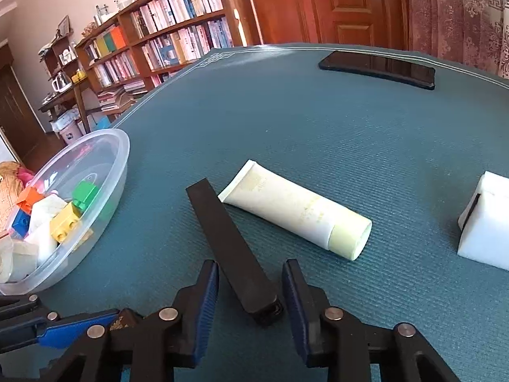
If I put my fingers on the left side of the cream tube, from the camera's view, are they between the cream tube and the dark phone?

no

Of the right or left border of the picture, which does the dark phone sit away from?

left

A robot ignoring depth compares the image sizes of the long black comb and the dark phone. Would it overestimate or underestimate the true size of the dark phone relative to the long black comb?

underestimate

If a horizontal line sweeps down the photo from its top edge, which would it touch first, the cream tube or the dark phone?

the dark phone

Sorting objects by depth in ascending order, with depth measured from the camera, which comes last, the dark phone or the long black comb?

the dark phone

